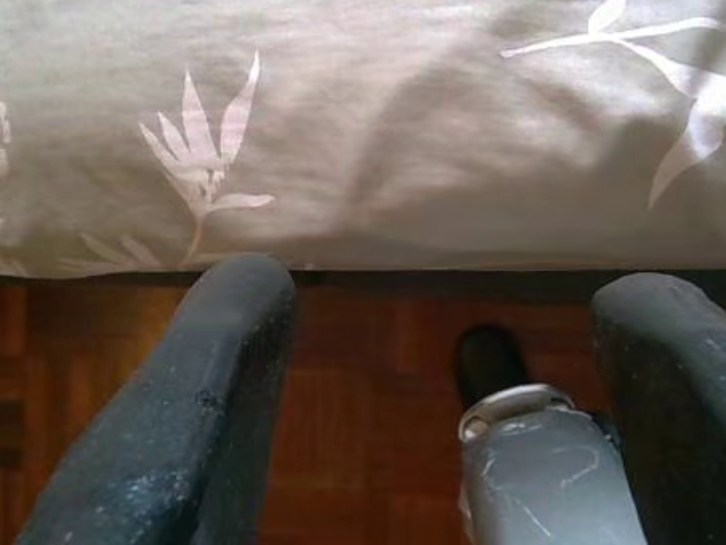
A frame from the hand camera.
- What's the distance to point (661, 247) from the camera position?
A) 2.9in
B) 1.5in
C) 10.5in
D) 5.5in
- C)
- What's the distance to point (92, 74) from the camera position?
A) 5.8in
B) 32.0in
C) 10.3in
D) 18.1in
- C)
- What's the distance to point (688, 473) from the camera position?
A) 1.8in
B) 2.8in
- B)
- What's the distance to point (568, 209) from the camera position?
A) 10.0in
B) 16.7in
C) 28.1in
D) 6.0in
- A)
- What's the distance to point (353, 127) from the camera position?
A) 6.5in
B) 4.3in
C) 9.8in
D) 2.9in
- C)
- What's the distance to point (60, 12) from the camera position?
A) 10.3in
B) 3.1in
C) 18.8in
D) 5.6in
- A)
